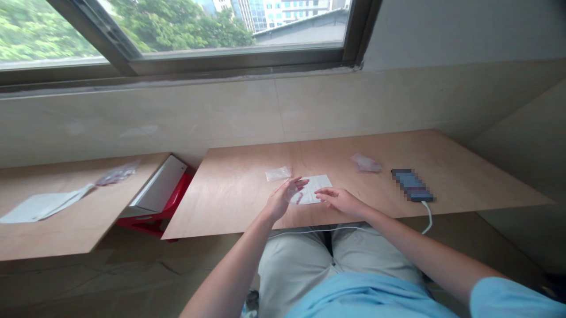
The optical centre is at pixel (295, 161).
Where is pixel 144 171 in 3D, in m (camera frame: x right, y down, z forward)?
(-0.680, 0.061, 0.649)

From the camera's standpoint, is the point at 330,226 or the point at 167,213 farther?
the point at 167,213

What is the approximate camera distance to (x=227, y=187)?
1.852ft

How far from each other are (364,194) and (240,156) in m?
0.576

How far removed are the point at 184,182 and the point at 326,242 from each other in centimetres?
78.5

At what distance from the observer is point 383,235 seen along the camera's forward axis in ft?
1.072

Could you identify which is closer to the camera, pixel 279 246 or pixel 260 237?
pixel 260 237

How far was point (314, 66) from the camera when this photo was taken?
46.9 cm

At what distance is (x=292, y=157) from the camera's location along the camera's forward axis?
0.669 meters

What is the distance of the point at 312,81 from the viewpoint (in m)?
0.510

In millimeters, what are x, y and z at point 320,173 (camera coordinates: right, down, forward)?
(102, 65, 586)

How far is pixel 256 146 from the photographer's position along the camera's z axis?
2.503ft

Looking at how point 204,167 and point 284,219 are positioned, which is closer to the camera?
point 284,219

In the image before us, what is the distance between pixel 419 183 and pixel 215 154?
0.865 metres

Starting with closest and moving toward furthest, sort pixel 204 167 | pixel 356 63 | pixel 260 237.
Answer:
pixel 260 237, pixel 356 63, pixel 204 167

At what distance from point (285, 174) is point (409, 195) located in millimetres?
433

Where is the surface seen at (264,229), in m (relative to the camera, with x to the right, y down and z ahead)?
(-0.070, 0.211, 0.334)

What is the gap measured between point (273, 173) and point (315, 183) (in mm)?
178

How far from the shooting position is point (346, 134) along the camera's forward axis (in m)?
0.751

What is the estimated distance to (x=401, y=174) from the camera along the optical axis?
0.544 metres

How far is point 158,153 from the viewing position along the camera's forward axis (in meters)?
0.762

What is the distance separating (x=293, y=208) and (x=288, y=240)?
0.119 metres

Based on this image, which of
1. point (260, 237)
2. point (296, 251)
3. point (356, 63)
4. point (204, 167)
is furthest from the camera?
point (204, 167)
